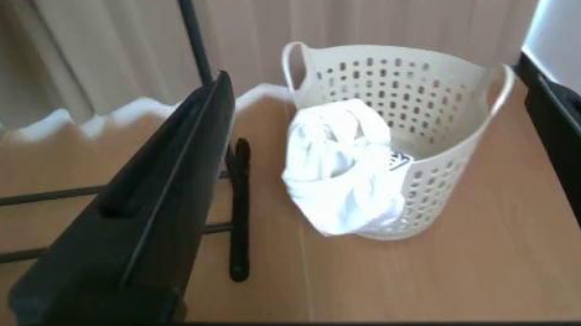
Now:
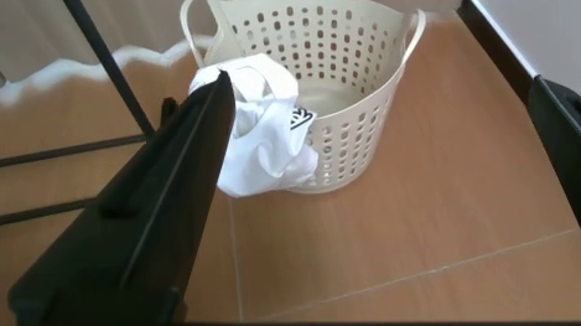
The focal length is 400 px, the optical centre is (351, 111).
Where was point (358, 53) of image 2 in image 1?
[431, 105]
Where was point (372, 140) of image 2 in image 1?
[450, 189]
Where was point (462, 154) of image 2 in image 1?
[531, 208]
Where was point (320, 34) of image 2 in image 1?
[395, 84]
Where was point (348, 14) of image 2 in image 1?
[426, 66]
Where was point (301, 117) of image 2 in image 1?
[398, 160]
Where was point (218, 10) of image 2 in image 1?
[309, 58]
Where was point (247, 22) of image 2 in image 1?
[330, 70]
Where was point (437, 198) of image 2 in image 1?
[509, 252]
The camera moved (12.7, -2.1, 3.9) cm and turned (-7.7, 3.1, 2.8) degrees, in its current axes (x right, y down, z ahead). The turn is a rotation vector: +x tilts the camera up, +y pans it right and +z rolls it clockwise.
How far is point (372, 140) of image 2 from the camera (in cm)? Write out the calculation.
Match in image 1: (450, 189)
Lens distortion: small
Corrected for the turn = (450, 189) rotated by (7.7, -3.1, -2.8) degrees = (428, 129)
Parallax in x = 428 - 372 = 56 px
Pixels from centre = 428 - 351 = 77 px
Depth = (focal length · move right - pixels from centre · move ahead) / parallax = (400 · 12.7 - 77 · 3.9) / 56 = (5080 - 300.3) / 56 = 4779.7 / 56 = 85.4 cm
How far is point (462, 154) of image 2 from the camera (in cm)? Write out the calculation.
Match in image 1: (531, 208)
Lens distortion: small
Corrected for the turn = (531, 208) rotated by (7.7, -3.1, -2.8) degrees = (505, 143)
Parallax in x = 505 - 462 = 43 px
Pixels from centre = 505 - 351 = 154 px
Depth = (focal length · move right - pixels from centre · move ahead) / parallax = (400 · 12.7 - 154 · 3.9) / 43 = (5080 - 600.6) / 43 = 4479.4 / 43 = 104.2 cm
